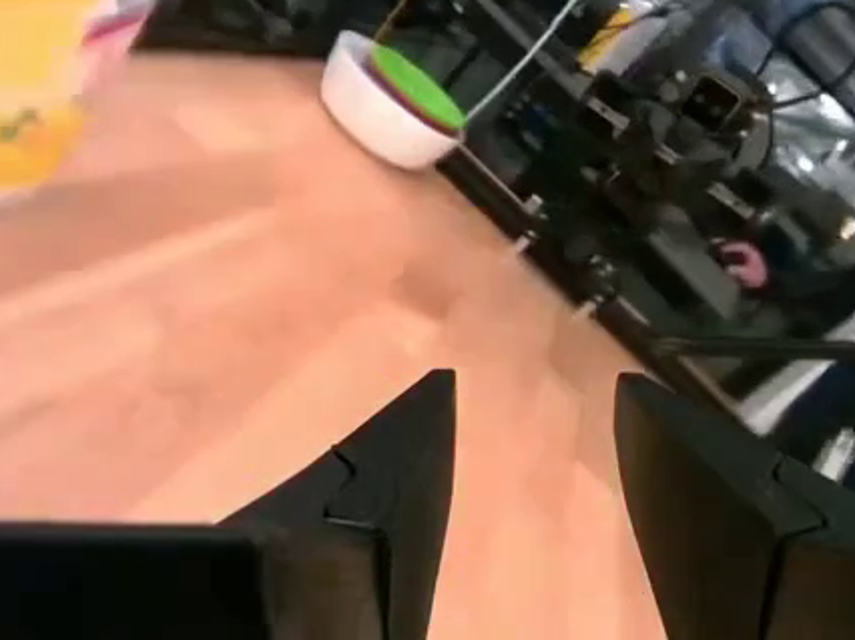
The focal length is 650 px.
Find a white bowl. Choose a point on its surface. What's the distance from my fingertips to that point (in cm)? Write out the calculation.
Where the fingertips would meet: at (533, 398), depth ≈ 11.0 cm
White bowl: at (394, 135), depth ≈ 65.0 cm
Ahead = object depth - fingertip depth = 65.0 - 11.0 = 54.0 cm
Right of the fingertips ≈ -8.9 cm
Down from the fingertips ≈ -16.9 cm
Distance = sqrt(ahead^2 + right^2 + down^2) = sqrt(54.0^2 + (-8.9)^2 + (-16.9)^2) = 57.3 cm
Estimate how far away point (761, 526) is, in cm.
6.0
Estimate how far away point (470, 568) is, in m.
0.331
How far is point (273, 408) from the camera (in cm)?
31.6
